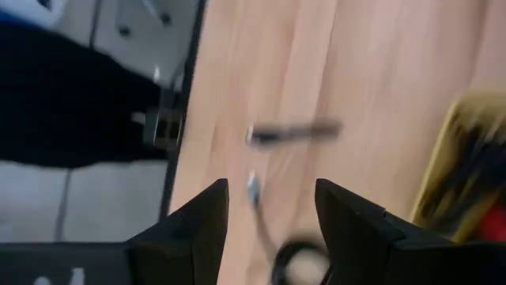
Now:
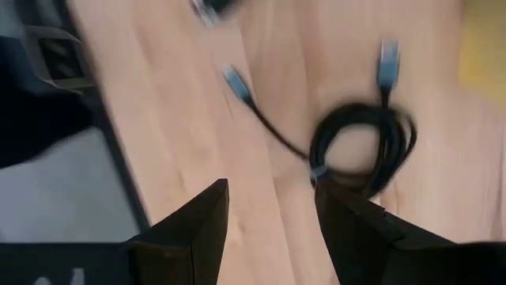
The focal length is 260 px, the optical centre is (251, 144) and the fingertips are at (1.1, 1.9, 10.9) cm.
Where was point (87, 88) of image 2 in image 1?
[170, 150]
